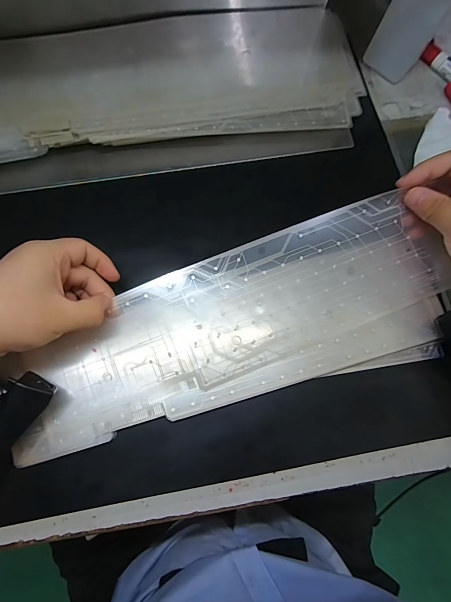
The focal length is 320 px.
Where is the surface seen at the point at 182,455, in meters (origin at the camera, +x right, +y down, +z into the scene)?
(-0.040, 0.141, 0.267)

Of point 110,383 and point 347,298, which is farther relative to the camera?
point 347,298

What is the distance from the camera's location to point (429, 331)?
12.90 inches

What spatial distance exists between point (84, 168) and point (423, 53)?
1.416 ft

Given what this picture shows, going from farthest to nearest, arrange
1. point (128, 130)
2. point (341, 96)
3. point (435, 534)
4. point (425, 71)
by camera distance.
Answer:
point (435, 534) → point (425, 71) → point (341, 96) → point (128, 130)

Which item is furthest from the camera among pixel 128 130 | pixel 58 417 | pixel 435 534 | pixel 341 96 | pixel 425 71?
pixel 435 534

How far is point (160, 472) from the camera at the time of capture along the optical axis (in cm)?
26.1

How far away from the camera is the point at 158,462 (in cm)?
26.4

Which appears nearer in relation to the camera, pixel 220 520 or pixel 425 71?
pixel 220 520

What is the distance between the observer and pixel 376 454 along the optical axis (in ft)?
0.959

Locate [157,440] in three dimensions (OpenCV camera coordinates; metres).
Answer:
(-0.063, 0.129, 0.270)

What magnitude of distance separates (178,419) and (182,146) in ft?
0.937

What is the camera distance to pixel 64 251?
25.6cm

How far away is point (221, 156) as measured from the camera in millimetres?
374

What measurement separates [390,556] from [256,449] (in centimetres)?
137.0

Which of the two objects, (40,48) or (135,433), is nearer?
(135,433)

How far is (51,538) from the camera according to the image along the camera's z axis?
238 millimetres

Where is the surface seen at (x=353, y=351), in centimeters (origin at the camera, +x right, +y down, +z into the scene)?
(12.0, 5.2, 31.0)

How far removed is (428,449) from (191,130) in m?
0.396

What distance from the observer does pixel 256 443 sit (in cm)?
28.1

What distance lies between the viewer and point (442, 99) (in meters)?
0.435

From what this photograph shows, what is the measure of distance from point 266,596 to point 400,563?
1282 mm

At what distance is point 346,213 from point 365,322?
0.104 metres
